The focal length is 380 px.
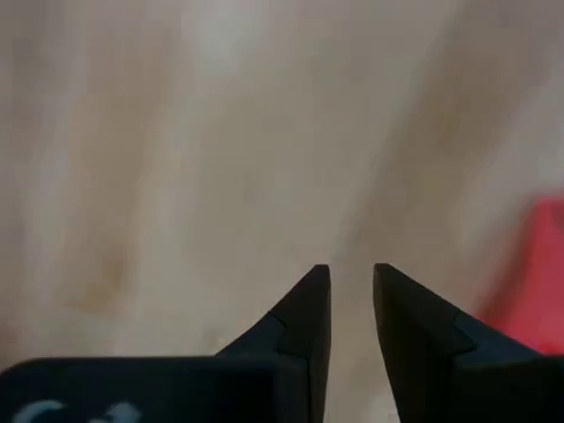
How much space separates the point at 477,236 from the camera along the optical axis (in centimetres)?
18.2

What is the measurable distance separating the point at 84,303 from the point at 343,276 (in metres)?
0.126

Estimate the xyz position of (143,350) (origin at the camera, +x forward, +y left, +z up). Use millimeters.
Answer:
(204, 72, -73)

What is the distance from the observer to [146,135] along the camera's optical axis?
0.511 feet

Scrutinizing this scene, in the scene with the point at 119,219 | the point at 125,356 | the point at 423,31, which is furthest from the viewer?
the point at 125,356

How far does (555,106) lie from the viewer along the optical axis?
6.08 inches

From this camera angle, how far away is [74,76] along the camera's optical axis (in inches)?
5.73

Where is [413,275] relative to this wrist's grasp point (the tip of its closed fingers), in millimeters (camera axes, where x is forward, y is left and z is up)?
(82, -47, -13)

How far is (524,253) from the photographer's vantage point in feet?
0.598

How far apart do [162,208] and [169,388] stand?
14.0 cm

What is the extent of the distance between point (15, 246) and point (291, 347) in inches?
6.47

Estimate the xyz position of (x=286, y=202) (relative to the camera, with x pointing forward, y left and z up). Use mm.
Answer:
(170, -2, 4)

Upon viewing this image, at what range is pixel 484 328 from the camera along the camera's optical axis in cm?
6.5

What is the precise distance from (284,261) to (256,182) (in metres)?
0.043

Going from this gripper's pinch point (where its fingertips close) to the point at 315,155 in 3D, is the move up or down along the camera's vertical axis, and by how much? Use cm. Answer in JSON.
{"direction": "up", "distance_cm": 4.4}

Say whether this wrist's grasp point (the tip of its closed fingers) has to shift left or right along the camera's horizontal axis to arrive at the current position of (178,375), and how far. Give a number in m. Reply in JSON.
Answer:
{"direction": "left", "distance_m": 0.030}

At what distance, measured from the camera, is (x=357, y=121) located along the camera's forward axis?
155 millimetres

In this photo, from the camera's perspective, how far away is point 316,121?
0.155m

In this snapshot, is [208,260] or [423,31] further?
[208,260]

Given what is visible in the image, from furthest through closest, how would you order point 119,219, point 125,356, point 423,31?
point 125,356 → point 119,219 → point 423,31

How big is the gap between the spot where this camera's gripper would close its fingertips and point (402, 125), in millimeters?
80

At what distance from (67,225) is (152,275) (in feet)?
0.137

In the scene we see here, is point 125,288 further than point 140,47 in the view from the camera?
Yes

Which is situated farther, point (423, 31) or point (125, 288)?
point (125, 288)

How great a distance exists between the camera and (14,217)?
17.0 centimetres

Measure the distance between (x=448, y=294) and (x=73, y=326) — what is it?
0.192 metres

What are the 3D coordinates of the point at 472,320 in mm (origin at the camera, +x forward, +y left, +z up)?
(68, -36, -21)
